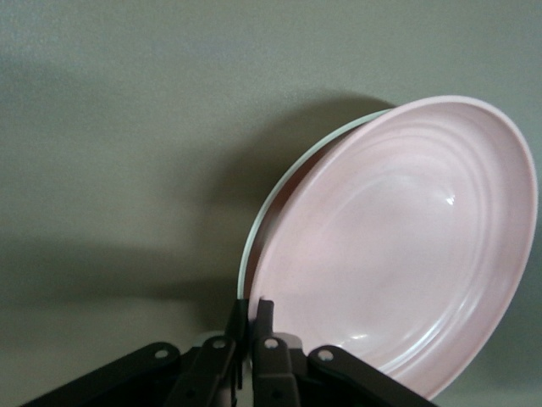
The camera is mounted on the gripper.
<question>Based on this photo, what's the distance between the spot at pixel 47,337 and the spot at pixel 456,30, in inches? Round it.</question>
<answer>around 11 inches</answer>
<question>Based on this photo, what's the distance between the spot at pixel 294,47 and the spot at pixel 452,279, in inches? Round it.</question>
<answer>around 7 inches</answer>
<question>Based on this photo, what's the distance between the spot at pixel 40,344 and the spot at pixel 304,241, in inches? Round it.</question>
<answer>around 6 inches</answer>
